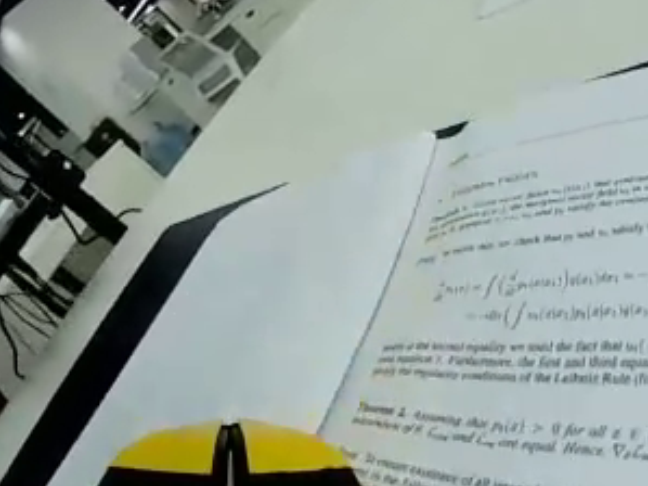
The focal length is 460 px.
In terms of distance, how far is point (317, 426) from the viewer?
12.9 cm

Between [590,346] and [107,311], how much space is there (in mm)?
373

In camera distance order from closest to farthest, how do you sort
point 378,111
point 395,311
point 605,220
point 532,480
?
point 532,480 → point 605,220 → point 395,311 → point 378,111

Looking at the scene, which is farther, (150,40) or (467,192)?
(150,40)

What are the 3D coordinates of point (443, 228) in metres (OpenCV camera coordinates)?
(0.040, -0.004, 0.150)

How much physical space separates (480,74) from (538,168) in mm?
100

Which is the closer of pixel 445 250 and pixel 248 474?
pixel 248 474

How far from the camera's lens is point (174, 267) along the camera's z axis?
1.046 ft

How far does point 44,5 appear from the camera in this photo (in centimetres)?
351.2

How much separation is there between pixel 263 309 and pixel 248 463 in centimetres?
11.4

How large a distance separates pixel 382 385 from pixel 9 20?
16.064 ft

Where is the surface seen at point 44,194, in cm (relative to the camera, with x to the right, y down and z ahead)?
(-32.8, -5.7, 46.7)

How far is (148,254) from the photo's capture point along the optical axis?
390 mm

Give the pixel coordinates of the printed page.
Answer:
[638, 348]

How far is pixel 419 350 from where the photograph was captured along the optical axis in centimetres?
12.3

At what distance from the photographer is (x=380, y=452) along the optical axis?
0.355ft

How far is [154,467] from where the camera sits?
3.10 inches

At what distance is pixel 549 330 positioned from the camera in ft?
0.33
